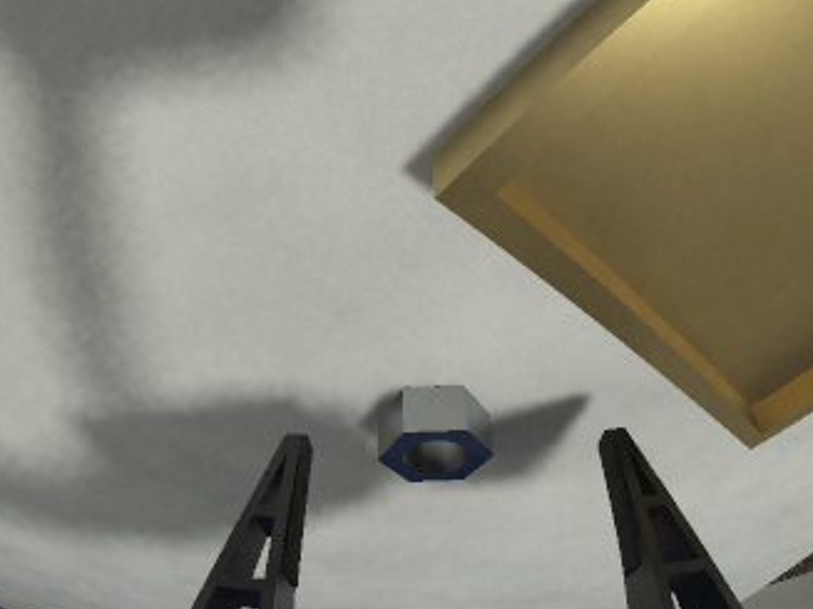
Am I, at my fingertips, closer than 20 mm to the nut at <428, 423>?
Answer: yes
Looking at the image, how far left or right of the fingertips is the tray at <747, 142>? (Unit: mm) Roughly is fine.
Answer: 51 mm to the right
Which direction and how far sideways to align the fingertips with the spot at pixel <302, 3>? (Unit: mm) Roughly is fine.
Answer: 26 mm to the left
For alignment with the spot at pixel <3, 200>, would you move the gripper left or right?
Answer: left
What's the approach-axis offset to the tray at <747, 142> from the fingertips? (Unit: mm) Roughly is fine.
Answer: about 11 mm
